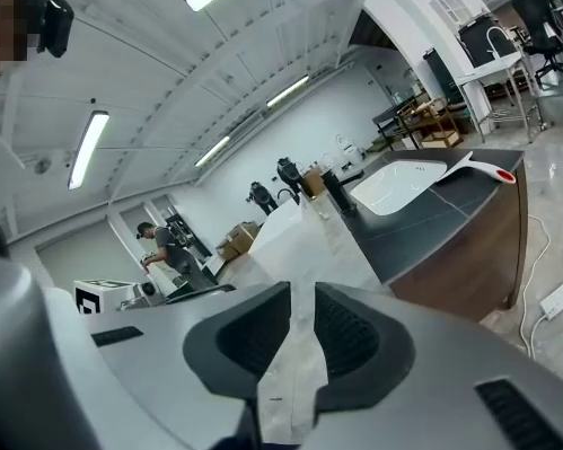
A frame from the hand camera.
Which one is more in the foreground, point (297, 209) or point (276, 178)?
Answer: Point (297, 209).
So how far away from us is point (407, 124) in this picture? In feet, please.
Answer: 7.3 feet.
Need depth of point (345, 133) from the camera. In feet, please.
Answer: 13.9 feet.
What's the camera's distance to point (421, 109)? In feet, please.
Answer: 5.2 feet.
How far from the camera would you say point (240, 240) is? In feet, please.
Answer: 14.5 feet.
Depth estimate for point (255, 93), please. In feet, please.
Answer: 10.3 feet.
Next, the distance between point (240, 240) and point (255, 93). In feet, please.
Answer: 11.8 feet.
